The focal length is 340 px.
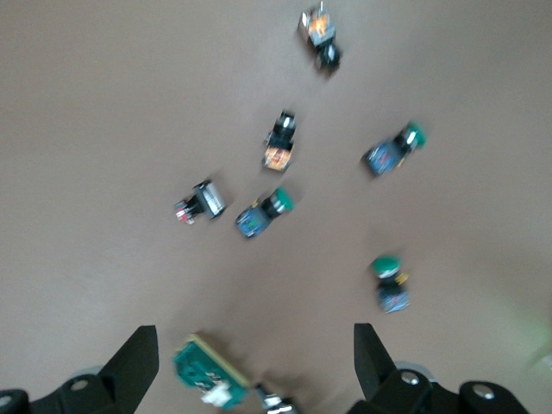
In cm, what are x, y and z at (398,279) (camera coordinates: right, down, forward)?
(18.0, 10.6, 49.7)

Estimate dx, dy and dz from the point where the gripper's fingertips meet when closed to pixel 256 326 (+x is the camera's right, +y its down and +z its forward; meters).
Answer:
(-0.023, 0.123, 0.353)

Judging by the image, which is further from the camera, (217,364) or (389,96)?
(217,364)

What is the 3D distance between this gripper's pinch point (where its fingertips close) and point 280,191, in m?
0.307

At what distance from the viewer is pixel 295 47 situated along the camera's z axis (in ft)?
1.459

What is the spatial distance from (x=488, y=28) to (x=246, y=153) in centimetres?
37.2

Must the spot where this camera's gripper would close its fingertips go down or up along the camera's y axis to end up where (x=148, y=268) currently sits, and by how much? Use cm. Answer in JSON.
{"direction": "down", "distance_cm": 2.9}

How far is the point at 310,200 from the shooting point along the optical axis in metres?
0.483

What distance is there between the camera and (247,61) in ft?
1.462

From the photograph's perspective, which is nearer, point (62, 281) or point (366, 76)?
point (366, 76)

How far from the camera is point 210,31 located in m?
0.437

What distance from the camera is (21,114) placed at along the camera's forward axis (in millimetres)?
447

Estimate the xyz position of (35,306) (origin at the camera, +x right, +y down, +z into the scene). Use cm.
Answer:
(-36.3, 14.7, 49.5)

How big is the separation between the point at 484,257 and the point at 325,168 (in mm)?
285

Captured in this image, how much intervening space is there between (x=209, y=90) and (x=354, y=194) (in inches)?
9.85

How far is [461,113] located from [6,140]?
2.073 feet

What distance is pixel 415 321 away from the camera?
20.72 inches

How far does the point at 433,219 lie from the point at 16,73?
0.612 meters

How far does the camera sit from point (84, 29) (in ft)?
1.415

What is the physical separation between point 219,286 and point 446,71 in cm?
44.7

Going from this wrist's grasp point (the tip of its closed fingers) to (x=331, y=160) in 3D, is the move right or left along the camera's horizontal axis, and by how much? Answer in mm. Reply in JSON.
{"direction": "right", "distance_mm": 87}

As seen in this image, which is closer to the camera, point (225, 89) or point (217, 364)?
point (225, 89)

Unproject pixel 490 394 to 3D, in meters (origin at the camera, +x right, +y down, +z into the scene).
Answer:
(0.059, 0.052, 0.093)

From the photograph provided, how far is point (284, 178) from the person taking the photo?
0.476 metres

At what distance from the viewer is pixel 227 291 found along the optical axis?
1.652ft
